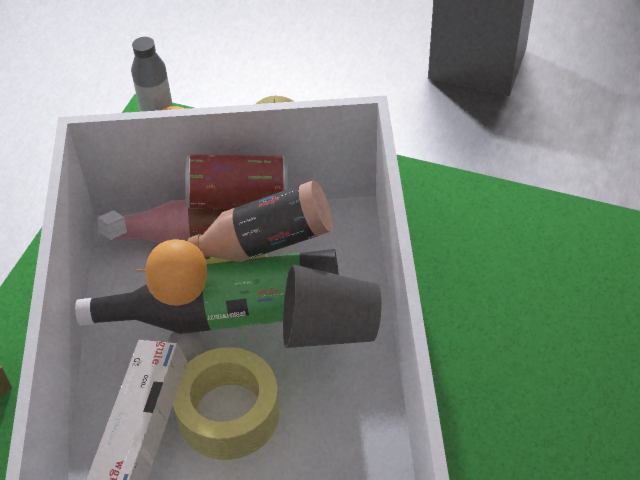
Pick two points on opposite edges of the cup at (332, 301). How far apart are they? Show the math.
Actual size ≈ 7.4 cm
Endpoints: (332, 273), (332, 344)
Size in pixels = 344 - 273 = 71 px
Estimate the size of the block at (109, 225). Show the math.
Actual size ≈ 3.4 cm
Endpoints: (100, 230), (124, 219)
Size in pixels = sqrt((124 - 100)^2 + (230 - 219)^2) = 26 px
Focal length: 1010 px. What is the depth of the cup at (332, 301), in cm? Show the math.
Depth = focal length * actual size / size in pixels = 1010 * 7.4 / 71 = 105.3 cm
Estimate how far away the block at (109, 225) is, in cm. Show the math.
Depth = focal length * actual size / size in pixels = 1010 * 3.4 / 26 = 132.1 cm
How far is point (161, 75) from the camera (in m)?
1.38
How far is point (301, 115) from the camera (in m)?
1.23
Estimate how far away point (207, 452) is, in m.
1.10
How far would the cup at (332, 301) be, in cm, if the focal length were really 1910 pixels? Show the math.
Depth = focal length * actual size / size in pixels = 1910 * 7.4 / 71 = 199.1 cm
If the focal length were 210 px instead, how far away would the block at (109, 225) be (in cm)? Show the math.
Depth = focal length * actual size / size in pixels = 210 * 3.4 / 26 = 27.5 cm
